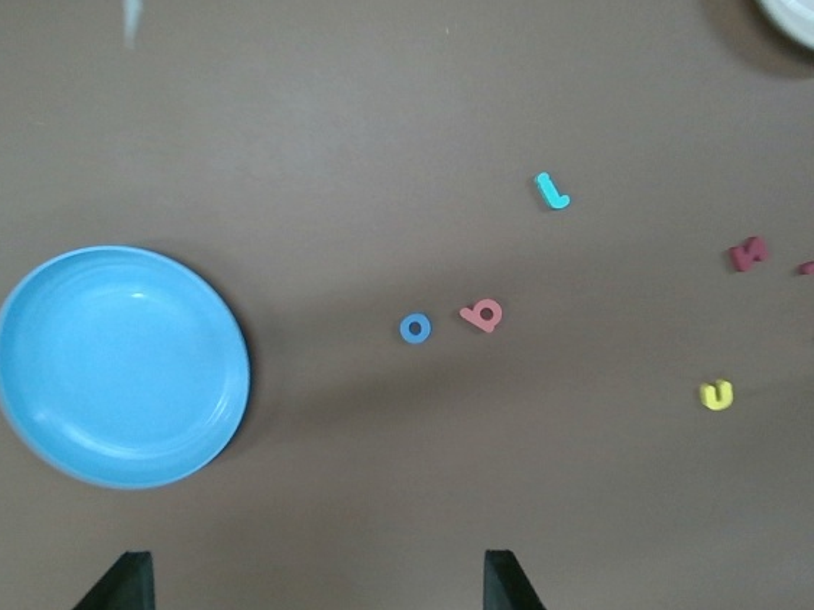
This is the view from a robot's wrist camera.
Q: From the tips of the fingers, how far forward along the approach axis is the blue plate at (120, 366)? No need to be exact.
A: 29 cm
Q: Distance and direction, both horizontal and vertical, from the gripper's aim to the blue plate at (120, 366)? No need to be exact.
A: 18 cm to the left, then 2 cm up
